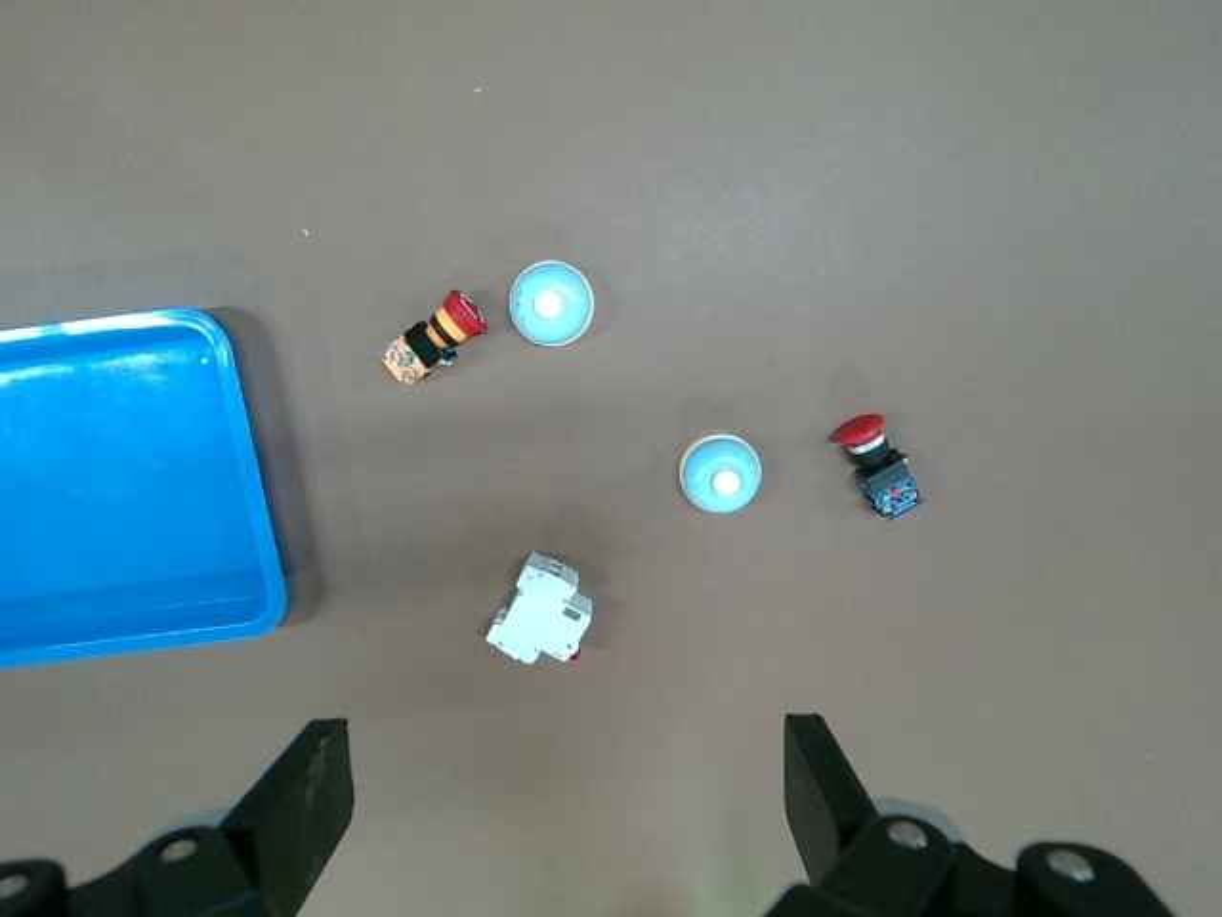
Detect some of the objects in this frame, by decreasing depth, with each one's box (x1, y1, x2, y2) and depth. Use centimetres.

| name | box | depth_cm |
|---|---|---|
| blue plastic tray | [0, 308, 286, 667] | 60.4 |
| blue round cap | [680, 434, 762, 514] | 56.9 |
| red and blue toy figure | [836, 415, 922, 520] | 56.9 |
| red and yellow toy figure | [382, 290, 487, 386] | 54.9 |
| blue round cap | [510, 260, 594, 346] | 53.4 |

